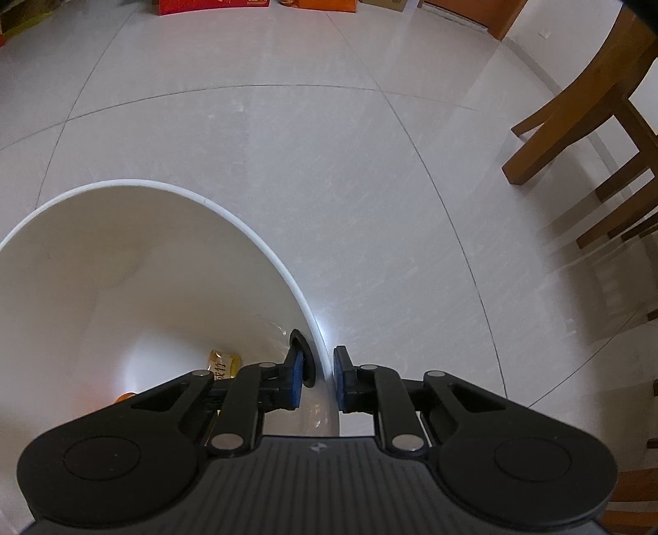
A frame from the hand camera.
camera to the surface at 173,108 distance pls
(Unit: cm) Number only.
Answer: 44.9
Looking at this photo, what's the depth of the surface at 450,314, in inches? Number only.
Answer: 15.8
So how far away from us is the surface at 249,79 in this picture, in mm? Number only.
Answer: 516
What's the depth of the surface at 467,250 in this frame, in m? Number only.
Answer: 0.451
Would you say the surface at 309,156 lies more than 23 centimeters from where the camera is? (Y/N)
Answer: Y
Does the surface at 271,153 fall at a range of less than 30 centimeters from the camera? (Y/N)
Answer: N
